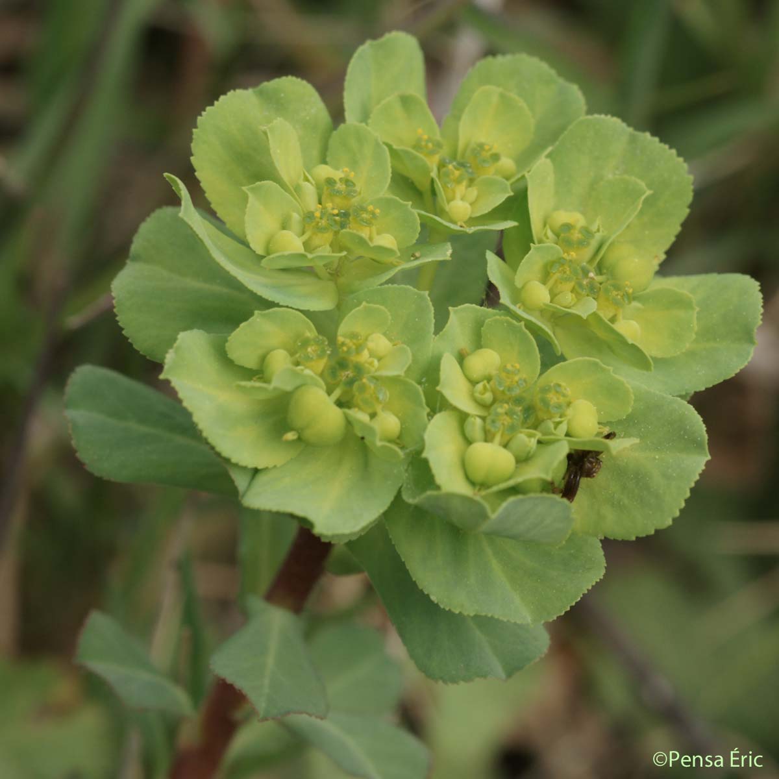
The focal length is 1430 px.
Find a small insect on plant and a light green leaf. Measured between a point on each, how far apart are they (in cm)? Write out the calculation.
Small insect on plant: pixel (581, 468), depth ≈ 8.3 cm
Light green leaf: pixel (492, 567), depth ≈ 8.5 cm
Offset in the image plane ≈ 0.8 cm
Depth offset = 8.5 − 8.3 = 0.2 cm
Total distance = √(offset in the image plane² + depth offset²) = √(0.8² + 0.2²) = 0.8 cm
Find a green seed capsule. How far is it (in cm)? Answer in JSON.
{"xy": [315, 417], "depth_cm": 8.1}
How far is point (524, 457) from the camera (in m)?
0.081
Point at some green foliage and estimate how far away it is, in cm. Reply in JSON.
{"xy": [137, 433], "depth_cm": 9.5}
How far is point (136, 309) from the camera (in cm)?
8.7
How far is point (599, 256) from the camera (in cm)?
8.9
